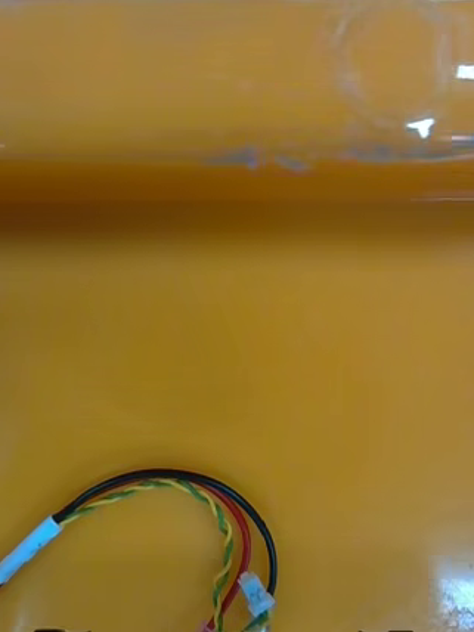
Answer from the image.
Query: Would you say pixel (228, 544) sits under 20cm away from the camera? Write 1 for yes and 0 for no.
Result: 1
Query: Would pixel (434, 343) be more than 9.6cm from the camera in this shot? Write 1 for yes and 0 for no.
Result: 1
Query: Estimate the distance from the camera to pixel (81, 217). Answer in centimetres. Tell me briefly.
Result: It's 13.0cm away.
Query: distance camera pixel (371, 613)
Answer in centimetres. Tell me briefly.
Result: 14.7cm or so.
